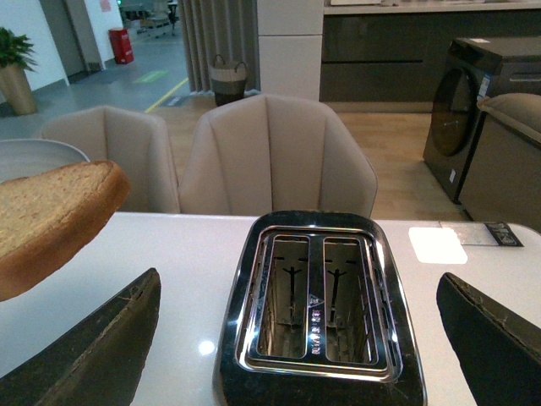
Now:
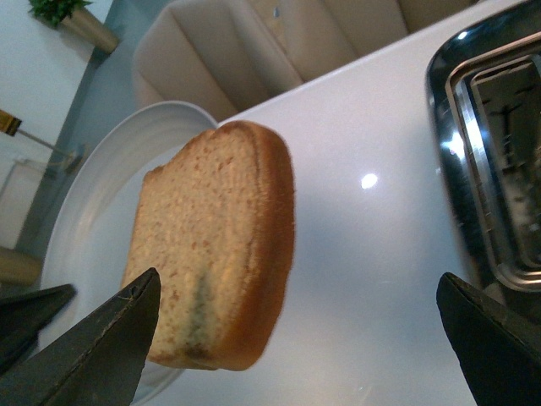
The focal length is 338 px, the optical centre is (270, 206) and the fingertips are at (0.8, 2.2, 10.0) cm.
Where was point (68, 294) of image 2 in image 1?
out of view
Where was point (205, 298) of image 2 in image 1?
[10, 239]
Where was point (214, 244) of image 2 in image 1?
[42, 213]
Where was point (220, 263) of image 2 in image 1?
[39, 221]
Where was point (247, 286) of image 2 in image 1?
[52, 229]
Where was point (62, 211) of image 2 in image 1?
out of view
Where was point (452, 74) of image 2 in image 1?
[266, 229]
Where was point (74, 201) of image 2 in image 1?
out of view
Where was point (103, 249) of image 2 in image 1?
out of view
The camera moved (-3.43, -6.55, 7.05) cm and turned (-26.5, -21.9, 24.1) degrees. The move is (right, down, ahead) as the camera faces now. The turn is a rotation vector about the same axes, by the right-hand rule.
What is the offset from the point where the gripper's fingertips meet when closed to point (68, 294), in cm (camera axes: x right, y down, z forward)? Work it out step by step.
Match in image 1: out of view, so can't triangulate
Depth ≈ 26.4 cm
Right of the camera ≈ -16.0 cm
Down from the camera ≈ 7.0 cm
Offset = (right, down, depth) - fingertips = (-16.0, 7.0, 26.4) - (0.8, 2.2, 10.0) = (-16.8, 4.8, 16.4) cm
Is that point where the fingertips would close? no
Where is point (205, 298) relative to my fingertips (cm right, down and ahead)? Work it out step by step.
Match in image 1: (10, 239)
Lens distortion: small
Corrected for the turn = (10, 239) rotated by (26.5, 21.9, -24.1) degrees = (172, 153)
Parallax in y = 153 - 298 = -145 px
Pixels from centre = 153 - 206 = -53 px
Depth = (focal length × move down - pixels from centre × move ahead) / parallax = (338 × (-6.55) - (-53) × 7.05) / (-145) = (-2213.9 - (-373.65)) / (-145) = -1840.25 / (-145) = 12.7 cm
Right of the camera = (x - centre x) × depth / focal length = (205 - 270) × 12.7 / 338 = -2.4 cm
Down from the camera = (y - centre y) × depth / focal length = (298 - 206) × 12.7 / 338 = 3.5 cm
Offset = (right, down, depth) - fingertips = (-2.4, 3.5, 12.7) - (0.8, 2.2, 10.0) = (-3.2, 1.3, 2.7) cm
Is that point where the fingertips would close? no
